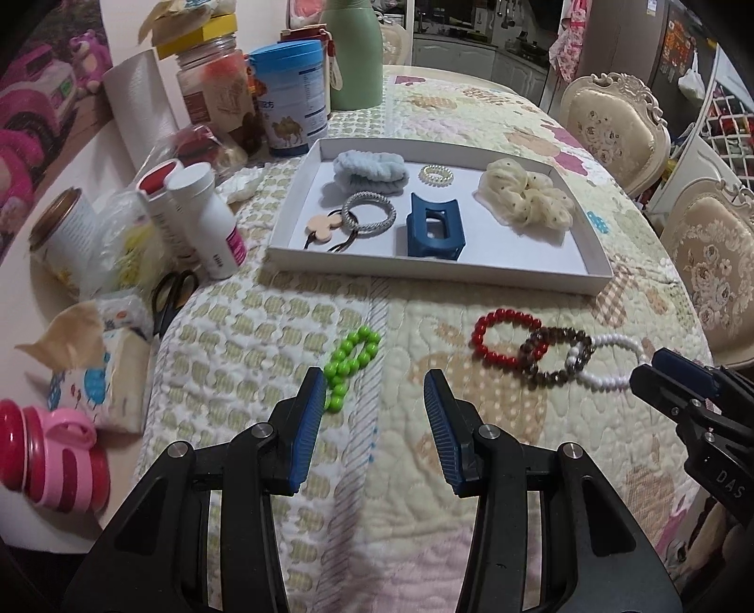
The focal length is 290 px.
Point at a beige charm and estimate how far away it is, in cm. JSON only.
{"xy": [320, 226], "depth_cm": 27.9}
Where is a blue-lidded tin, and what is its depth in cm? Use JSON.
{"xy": [289, 75], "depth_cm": 26.7}
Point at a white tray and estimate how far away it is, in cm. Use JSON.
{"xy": [537, 258], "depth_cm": 26.7}
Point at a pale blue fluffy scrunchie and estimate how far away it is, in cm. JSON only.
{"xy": [359, 171], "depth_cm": 28.2}
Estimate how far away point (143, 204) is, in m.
0.20
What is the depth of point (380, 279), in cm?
25.5
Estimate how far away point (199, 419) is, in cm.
18.8
